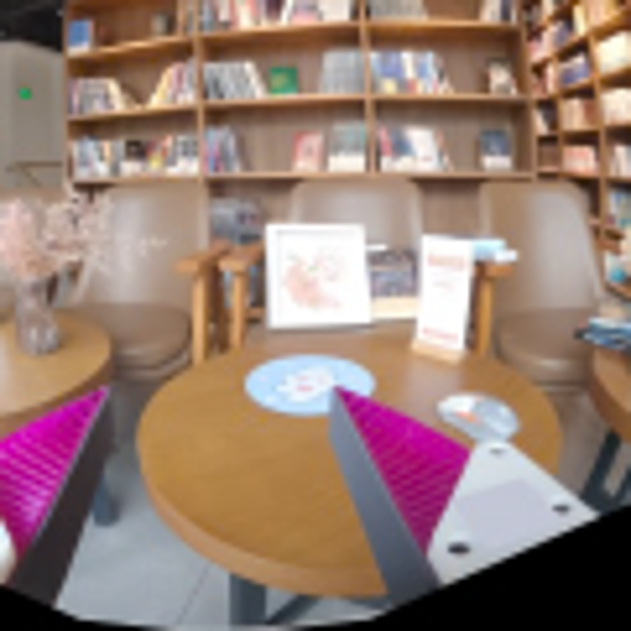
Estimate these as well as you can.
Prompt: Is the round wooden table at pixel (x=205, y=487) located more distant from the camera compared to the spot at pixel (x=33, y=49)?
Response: no

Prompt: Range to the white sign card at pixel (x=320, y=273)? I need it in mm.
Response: 1280 mm

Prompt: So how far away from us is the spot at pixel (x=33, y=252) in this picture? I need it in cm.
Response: 68.5 cm

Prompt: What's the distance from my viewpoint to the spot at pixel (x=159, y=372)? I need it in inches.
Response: 44.1 in

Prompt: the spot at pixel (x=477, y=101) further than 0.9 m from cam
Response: yes

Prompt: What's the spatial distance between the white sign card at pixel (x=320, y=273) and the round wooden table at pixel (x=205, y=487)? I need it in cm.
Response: 87.4 cm

